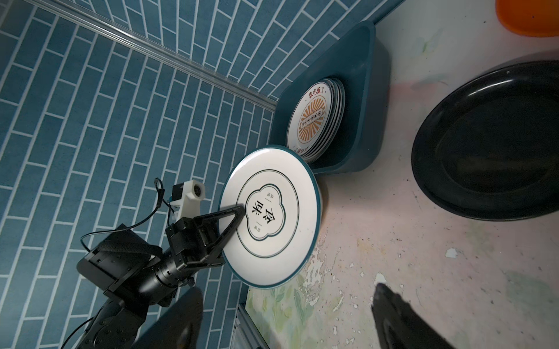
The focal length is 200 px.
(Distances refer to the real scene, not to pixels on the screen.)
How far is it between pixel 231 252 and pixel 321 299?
208 mm

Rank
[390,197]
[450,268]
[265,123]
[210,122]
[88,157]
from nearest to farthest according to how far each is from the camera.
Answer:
1. [450,268]
2. [390,197]
3. [88,157]
4. [210,122]
5. [265,123]

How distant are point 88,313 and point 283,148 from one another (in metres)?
0.69

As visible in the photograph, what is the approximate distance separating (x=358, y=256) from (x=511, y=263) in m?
0.18

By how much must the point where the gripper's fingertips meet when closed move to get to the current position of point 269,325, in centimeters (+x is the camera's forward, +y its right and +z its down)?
(42.7, -3.7, 30.4)

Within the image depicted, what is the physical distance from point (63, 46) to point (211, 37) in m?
0.40

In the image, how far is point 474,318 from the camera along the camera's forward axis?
19.8 cm

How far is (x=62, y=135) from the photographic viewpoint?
523 millimetres

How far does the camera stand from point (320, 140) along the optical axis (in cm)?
41.0

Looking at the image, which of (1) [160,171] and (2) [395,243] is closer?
(2) [395,243]

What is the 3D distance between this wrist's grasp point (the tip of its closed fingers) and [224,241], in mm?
212

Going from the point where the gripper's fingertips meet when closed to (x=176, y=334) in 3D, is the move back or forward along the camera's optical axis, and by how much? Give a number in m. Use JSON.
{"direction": "back", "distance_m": 0.023}

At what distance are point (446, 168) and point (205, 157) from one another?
0.66 m

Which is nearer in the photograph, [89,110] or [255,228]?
[255,228]

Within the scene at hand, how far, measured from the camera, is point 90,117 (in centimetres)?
55.3

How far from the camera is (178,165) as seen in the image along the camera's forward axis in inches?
25.68

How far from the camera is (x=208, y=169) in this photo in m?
0.70

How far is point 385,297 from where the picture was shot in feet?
0.27

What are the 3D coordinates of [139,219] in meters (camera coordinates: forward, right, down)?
(0.592, -0.437, 0.105)

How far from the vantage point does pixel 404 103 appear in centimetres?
31.7

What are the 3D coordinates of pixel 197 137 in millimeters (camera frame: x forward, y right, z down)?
(688, -301, -149)

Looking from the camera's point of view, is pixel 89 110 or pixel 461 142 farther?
pixel 89 110

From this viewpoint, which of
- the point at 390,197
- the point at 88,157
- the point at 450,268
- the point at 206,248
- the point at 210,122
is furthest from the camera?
the point at 210,122

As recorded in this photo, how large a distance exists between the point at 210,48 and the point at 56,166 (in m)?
0.51

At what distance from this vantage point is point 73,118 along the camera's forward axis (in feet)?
1.75

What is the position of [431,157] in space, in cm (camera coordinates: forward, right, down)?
(25.2, 18.9, -3.1)

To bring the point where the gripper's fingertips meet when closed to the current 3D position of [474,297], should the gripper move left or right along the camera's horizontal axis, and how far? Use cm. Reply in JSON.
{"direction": "right", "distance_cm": 19.7}
